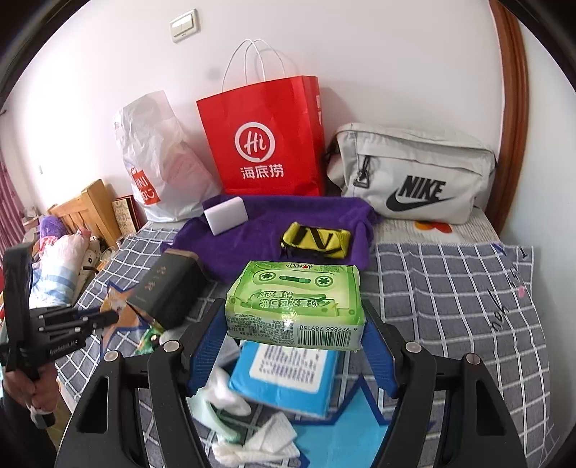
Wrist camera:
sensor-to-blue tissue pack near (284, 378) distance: 6.6 inches
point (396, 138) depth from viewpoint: 13.1 inches
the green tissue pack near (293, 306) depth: 4.0 inches
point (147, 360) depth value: 2.5 inches
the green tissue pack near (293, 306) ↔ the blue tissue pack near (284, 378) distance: 4.3 inches
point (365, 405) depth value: 7.0 inches
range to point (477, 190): 12.3 inches
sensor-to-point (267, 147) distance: 15.6 inches
